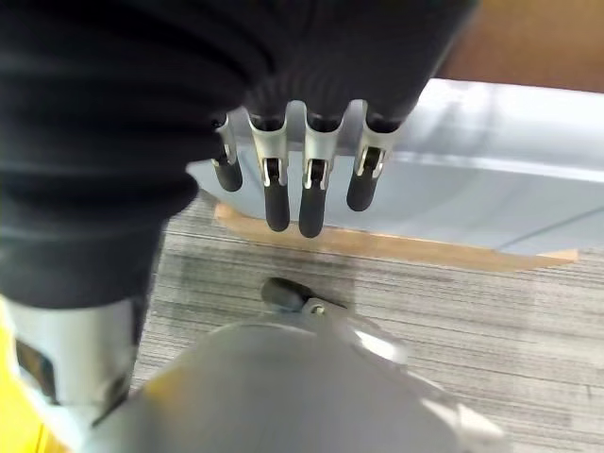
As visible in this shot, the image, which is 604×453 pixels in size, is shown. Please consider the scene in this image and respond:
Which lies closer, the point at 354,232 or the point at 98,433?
the point at 98,433

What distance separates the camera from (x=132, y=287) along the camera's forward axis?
0.068 meters

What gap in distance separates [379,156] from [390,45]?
68mm

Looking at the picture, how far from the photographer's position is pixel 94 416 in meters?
0.078

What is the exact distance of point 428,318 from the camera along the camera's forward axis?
583 millimetres

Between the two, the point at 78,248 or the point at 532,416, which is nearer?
the point at 78,248

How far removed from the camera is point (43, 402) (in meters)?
0.069

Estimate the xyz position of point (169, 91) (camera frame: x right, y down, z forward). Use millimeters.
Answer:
(-21, -26, 52)

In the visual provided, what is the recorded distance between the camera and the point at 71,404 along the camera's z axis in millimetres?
71

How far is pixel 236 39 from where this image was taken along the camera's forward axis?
0.055 m

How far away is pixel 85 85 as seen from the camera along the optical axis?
0.142ft

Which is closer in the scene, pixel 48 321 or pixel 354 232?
pixel 48 321

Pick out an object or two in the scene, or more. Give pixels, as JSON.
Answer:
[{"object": "carpet", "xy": [491, 330]}]

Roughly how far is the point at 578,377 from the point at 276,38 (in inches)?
30.05

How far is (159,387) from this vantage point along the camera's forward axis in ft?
0.408

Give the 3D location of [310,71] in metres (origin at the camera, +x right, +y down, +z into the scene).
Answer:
(0.006, -0.044, 0.077)

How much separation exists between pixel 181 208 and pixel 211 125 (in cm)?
2.0
